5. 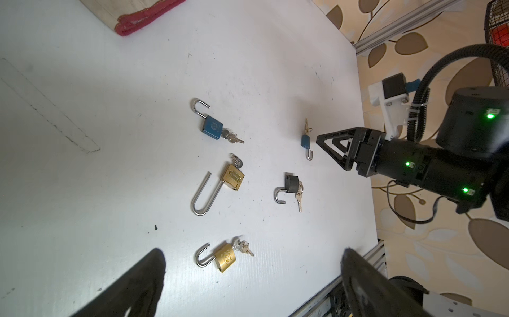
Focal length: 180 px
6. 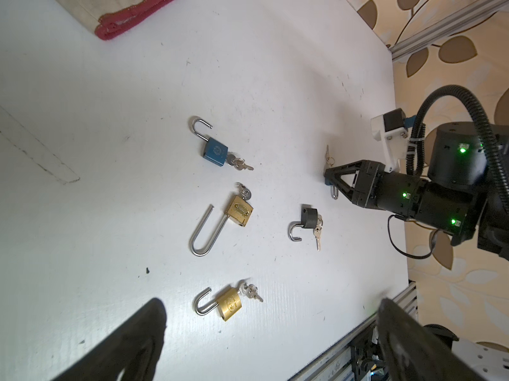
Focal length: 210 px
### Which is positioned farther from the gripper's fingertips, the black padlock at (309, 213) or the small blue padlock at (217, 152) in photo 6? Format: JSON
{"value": "black padlock"}

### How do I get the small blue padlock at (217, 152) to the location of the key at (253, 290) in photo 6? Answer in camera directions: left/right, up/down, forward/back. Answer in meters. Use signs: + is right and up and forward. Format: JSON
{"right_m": 0.039, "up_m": -0.162, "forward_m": 0.025}

